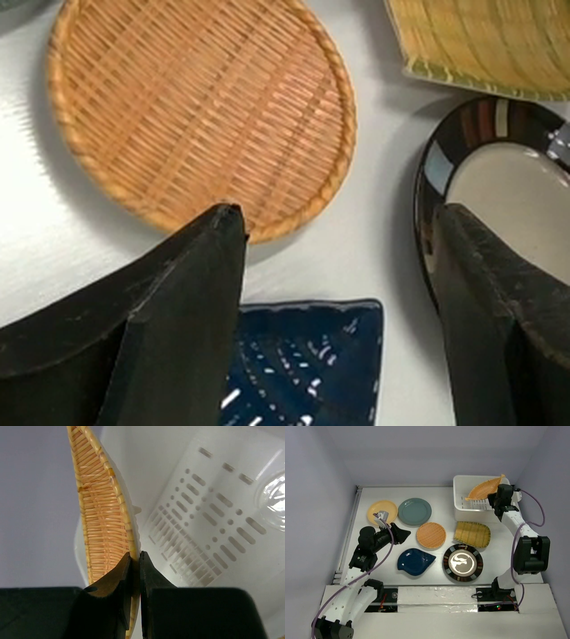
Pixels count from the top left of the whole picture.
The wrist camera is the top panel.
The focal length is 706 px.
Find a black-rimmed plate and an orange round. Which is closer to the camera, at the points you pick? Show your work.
Black-rimmed plate: at (538, 211), depth ≈ 50.6 cm
Orange round: at (201, 90), depth ≈ 39.0 cm
Depths: 39.0 < 50.6
Closer to the camera: orange round
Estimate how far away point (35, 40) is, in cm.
35.8
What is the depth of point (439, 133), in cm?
46.0
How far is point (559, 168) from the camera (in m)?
0.53
